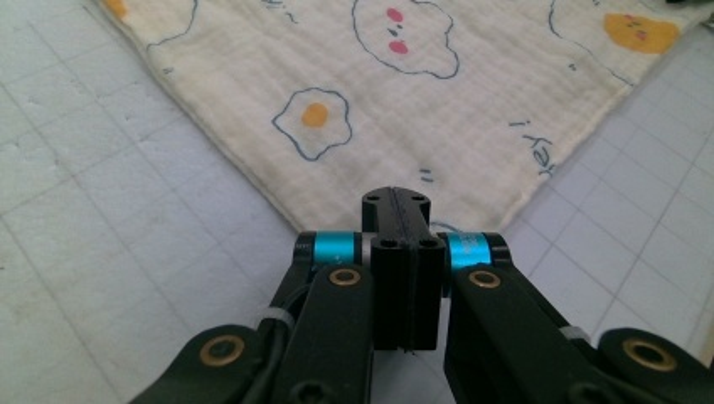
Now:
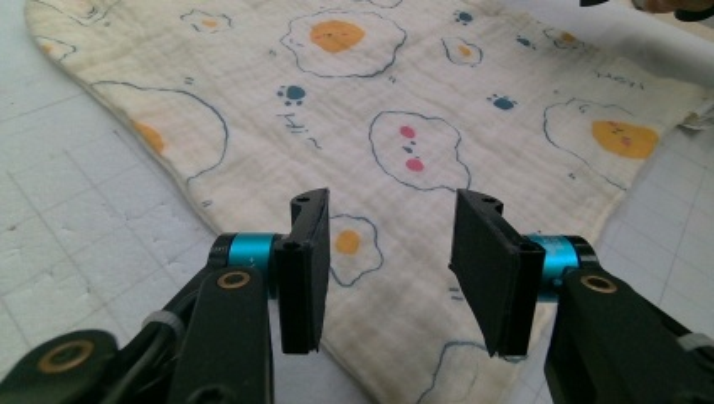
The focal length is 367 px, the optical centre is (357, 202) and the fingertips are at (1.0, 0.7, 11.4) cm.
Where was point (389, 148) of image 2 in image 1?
[373, 27]
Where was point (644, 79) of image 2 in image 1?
out of view
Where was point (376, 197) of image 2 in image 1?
[351, 72]
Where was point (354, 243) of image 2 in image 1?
[321, 116]
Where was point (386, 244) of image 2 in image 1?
[357, 120]
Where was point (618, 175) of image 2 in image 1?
[626, 70]
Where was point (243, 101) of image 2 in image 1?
out of view
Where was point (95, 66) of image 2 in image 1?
out of view
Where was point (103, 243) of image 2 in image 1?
[72, 117]
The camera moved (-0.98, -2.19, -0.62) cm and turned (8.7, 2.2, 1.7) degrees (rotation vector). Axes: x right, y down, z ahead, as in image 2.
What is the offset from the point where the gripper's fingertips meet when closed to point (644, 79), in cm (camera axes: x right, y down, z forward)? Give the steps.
Same point in image 1: out of view, so can't triangulate
Estimated depth ≈ 26.0 cm
Right of the camera ≈ 20.6 cm
Down from the camera ≈ -8.8 cm
Offset = (right, down, depth) − fingertips = (20.6, -8.8, 26.0) − (1.0, 0.7, 11.4) = (19.6, -9.5, 14.6) cm
Would closing now pinch that exact spot? no
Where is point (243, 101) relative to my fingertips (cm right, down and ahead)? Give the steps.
Same point in image 1: out of view, so can't triangulate
Estimated depth ≈ 18.2 cm
Right of the camera = (x − centre x) × depth / focal length = (243 − 357) × 18.2 / 367 = -5.7 cm
Down from the camera = (y − centre y) × depth / focal length = (101 − 202) × 18.2 / 367 = -5.0 cm
Offset = (right, down, depth) − fingertips = (-5.7, -5.0, 18.2) − (1.0, 0.7, 11.4) = (-6.7, -5.7, 6.8) cm
Would closing now pinch that exact spot? no
